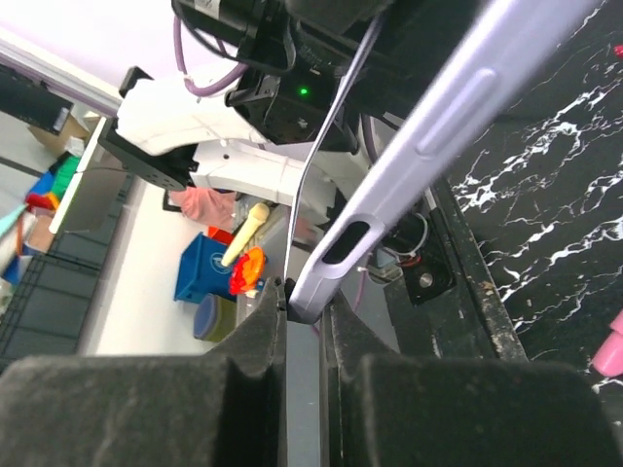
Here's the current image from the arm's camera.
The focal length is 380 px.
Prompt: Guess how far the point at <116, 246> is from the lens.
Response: The point at <116, 246> sits about 2404 mm away.

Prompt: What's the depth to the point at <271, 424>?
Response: Roughly 68 mm.

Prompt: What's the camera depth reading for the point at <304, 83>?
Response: I'd say 247 mm.

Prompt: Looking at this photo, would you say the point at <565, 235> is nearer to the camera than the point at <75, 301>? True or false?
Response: true

